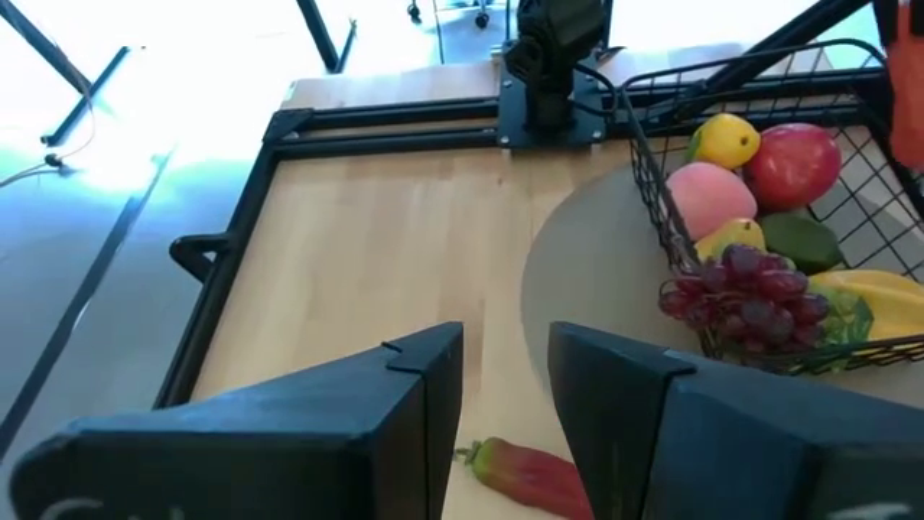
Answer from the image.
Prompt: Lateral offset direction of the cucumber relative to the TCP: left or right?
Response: right

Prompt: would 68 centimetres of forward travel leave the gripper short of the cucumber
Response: nope

